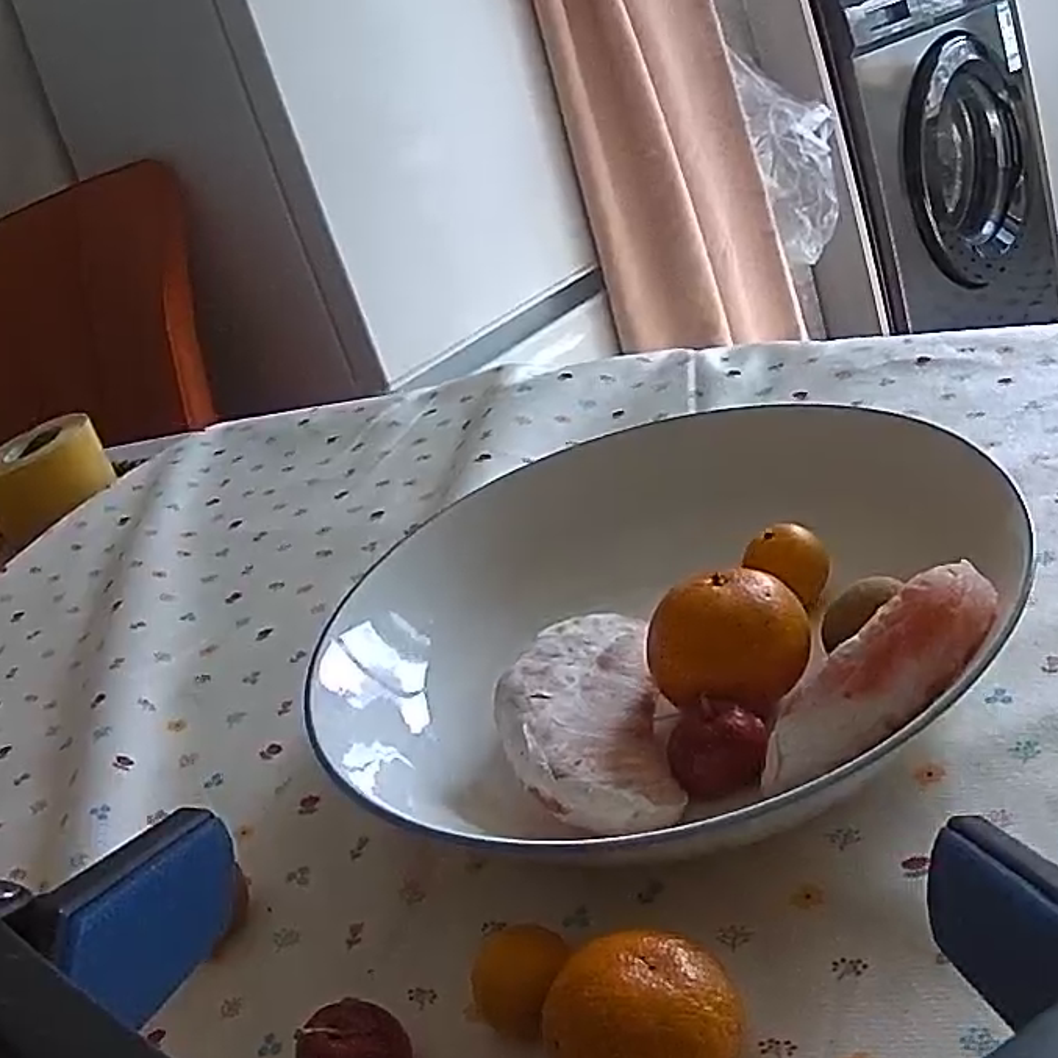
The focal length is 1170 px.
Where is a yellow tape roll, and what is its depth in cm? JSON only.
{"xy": [50, 468], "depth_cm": 62.0}
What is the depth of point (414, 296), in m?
1.163
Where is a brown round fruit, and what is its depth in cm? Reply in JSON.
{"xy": [353, 1054], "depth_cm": 23.0}
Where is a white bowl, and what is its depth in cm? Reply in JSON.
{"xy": [605, 524], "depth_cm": 39.7}
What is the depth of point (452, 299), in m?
1.193
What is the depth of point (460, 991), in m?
0.260
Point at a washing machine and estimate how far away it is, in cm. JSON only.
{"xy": [918, 24], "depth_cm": 166.9}
